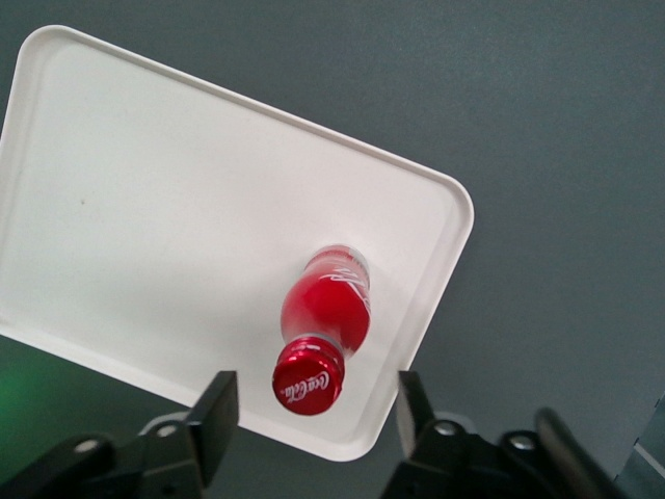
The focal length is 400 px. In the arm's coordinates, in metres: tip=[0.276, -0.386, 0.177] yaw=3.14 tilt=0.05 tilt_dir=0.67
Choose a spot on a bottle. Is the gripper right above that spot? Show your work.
Bottle: pixel (326, 306)
Where the gripper would land: (312, 387)
Offset right in the image ~ 0.002 m
Offset up in the image ~ 0.018 m
Image right, in the arm's axes = (cos(yaw), sin(yaw)) = (cos(3.14), sin(3.14)) = (-1.000, 0.002)
Image up, in the arm's axes = (-sin(yaw), cos(yaw)) = (-0.002, -1.000)
Move = offset right * image right + offset up * image up = 0.002 * (-1.000, 0.002) + 0.018 * (-0.002, -1.000) = (-0.002, -0.018) m
New position = tip + move = (0.276, -0.386) + (-0.002, -0.018) = (0.274, -0.404) m
Length of the move = sqrt((-0.002)**2 + (-0.018)**2) = 0.018 m
Lined up (within 0.02 m)? 0.018 < 0.02, so yes
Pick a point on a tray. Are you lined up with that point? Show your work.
Tray: pixel (169, 202)
Where the gripper would land: (312, 387)
Offset right in the image ~ -0.134 m
Offset up in the image ~ 0.067 m
Image right, in the arm's axes = (cos(yaw), sin(yaw)) = (cos(3.14), sin(3.14)) = (-1.000, 0.002)
Image up, in the arm's axes = (-sin(yaw), cos(yaw)) = (-0.002, -1.000)
Move = offset right * image right + offset up * image up = -0.134 * (-1.000, 0.002) + 0.067 * (-0.002, -1.000) = (0.134, -0.067) m
New position = tip + move = (0.276, -0.386) + (0.134, -0.067) = (0.410, -0.453) m
Length of the move = sqrt(0.134**2 + (-0.067)**2) = 0.150 m
Lined up (within 0.02 m)? 0.150 >= 0.02, so no
